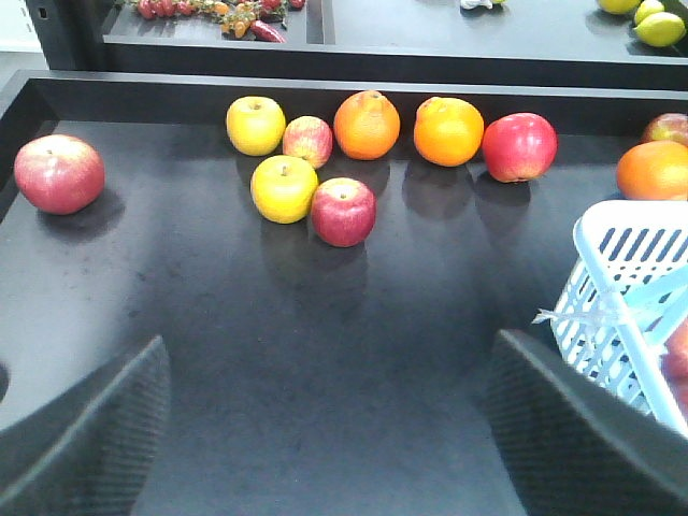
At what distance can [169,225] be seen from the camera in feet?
2.11

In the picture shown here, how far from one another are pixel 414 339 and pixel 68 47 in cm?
59.7

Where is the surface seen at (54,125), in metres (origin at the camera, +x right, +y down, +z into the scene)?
(-0.394, -0.156, 0.761)

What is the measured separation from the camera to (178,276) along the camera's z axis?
58.8 centimetres

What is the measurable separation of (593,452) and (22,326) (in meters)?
0.57

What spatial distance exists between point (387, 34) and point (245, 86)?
1.297 ft

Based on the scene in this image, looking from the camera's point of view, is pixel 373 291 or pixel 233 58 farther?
pixel 233 58

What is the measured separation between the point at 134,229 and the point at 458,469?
0.44 meters

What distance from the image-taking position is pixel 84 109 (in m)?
0.76

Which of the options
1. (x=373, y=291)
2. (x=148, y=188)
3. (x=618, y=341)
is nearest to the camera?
(x=618, y=341)

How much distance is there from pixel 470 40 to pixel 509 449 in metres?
1.02

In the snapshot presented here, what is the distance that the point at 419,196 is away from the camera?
0.71m

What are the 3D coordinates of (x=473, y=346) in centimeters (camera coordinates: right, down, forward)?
(14.5, 11.5, 54.8)

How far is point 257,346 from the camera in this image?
0.53 meters

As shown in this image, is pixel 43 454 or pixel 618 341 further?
pixel 618 341

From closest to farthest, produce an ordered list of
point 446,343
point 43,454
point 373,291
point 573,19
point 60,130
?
1. point 43,454
2. point 446,343
3. point 373,291
4. point 60,130
5. point 573,19

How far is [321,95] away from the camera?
0.76m

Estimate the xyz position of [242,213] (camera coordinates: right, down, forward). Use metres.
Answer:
(-0.112, -0.027, 0.663)

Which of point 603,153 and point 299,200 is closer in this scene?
point 299,200

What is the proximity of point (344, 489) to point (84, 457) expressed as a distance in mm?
410

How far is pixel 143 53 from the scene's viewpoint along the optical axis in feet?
2.67

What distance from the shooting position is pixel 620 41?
3.423 ft

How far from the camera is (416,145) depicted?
73.9 cm
